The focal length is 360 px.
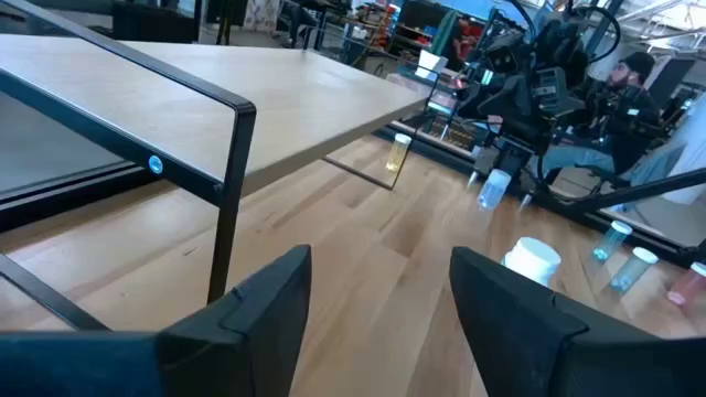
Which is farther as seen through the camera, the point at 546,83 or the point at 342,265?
the point at 546,83

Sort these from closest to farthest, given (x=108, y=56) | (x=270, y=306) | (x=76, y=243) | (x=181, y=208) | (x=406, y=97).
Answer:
(x=270, y=306) → (x=108, y=56) → (x=76, y=243) → (x=181, y=208) → (x=406, y=97)

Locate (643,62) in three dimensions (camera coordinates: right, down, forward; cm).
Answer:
(42.2, -20.4, 51.7)

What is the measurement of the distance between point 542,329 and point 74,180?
39.7 cm

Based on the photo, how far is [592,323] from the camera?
0.06 meters

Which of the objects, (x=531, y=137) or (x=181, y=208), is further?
(x=531, y=137)

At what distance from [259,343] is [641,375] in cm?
5.6

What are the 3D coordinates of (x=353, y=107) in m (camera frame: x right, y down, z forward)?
(-0.002, -0.081, 0.308)

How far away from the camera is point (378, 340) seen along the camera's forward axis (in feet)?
0.95

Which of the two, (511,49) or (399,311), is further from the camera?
(511,49)

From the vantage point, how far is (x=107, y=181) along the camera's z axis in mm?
343

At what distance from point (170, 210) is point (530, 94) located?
0.53 meters

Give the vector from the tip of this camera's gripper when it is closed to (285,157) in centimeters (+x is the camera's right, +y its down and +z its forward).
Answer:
(-4.5, -4.1, 6.9)

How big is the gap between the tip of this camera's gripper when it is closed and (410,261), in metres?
0.30

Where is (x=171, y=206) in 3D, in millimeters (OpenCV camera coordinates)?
(-185, 5, 357)

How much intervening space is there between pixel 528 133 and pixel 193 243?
573 millimetres

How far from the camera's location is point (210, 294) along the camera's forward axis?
0.516 ft

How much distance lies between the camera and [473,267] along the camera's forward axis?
0.299 ft

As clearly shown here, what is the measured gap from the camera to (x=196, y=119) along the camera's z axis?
7.30 inches

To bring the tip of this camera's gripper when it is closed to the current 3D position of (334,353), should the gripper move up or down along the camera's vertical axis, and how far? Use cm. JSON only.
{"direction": "down", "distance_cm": 9.5}

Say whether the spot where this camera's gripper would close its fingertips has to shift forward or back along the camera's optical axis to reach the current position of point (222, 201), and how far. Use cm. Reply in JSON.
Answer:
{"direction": "forward", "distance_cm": 3.0}

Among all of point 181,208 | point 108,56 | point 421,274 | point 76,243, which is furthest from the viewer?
point 421,274

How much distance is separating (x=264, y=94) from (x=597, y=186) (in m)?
0.65

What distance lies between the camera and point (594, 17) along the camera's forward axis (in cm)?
56.2

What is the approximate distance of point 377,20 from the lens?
298.9 cm

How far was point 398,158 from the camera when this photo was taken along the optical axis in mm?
613

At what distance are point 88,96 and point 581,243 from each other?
67.1cm
